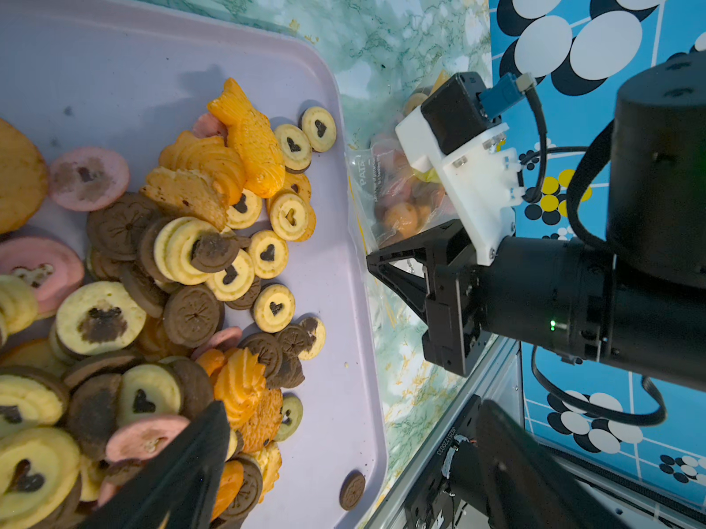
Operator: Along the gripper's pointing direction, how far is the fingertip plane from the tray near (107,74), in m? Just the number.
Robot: 0.101
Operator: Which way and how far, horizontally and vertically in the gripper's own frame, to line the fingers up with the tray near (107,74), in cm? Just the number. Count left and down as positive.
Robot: +11.6, -9.4
